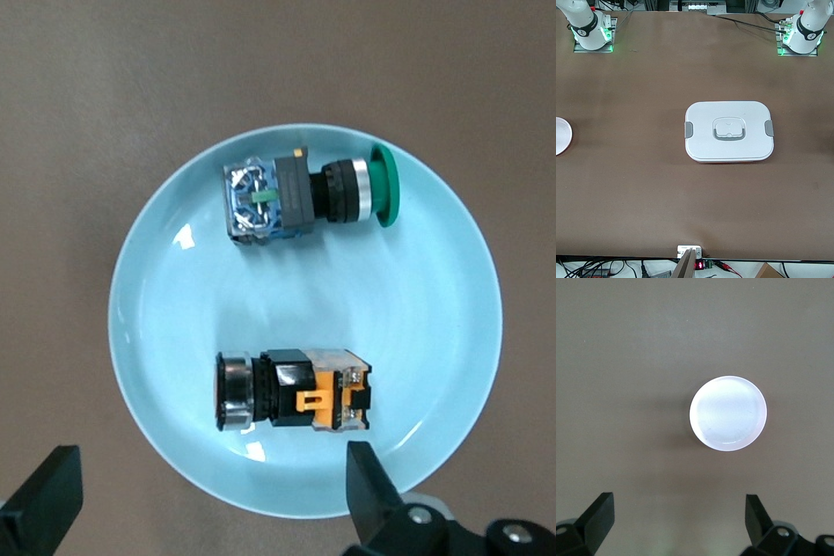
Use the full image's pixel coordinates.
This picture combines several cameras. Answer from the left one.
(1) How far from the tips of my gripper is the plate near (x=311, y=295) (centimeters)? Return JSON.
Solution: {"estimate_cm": 9.4}
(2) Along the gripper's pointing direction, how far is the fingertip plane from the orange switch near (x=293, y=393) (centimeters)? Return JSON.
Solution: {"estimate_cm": 2.7}
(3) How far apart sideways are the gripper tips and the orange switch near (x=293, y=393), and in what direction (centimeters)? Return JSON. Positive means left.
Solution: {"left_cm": -3.1}
